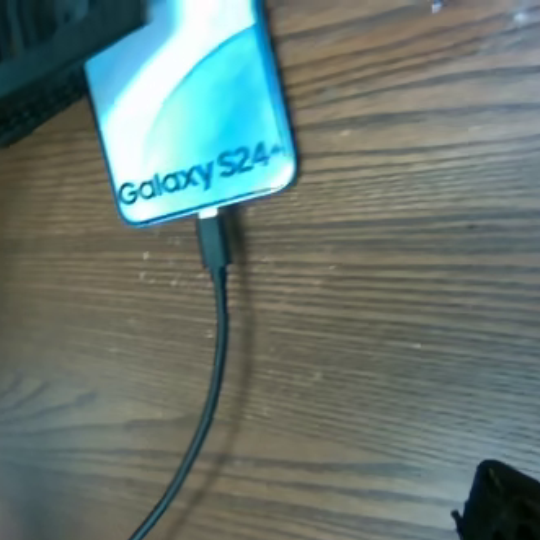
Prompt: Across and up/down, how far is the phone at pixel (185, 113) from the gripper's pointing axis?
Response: It's 1.2cm to the left and 4.9cm up.

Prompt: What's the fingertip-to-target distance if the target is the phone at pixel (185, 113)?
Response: Close to 15.1cm.

